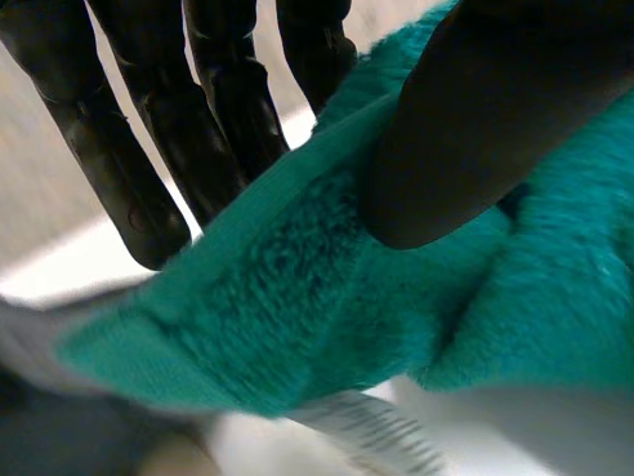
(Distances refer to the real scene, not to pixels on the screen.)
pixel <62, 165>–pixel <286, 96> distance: 0.32m
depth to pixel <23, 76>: 0.57m
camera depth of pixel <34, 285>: 0.55m
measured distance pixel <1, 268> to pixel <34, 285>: 0.11m
